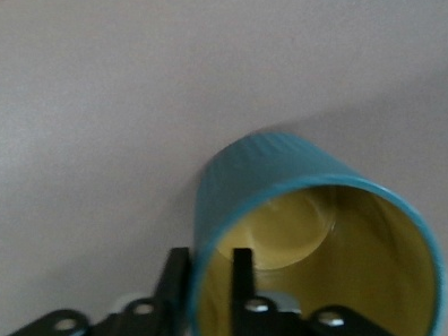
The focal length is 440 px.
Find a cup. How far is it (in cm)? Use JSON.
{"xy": [332, 238], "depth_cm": 22.1}
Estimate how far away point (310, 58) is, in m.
0.219
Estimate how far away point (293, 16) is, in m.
0.217
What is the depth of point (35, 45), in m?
0.219
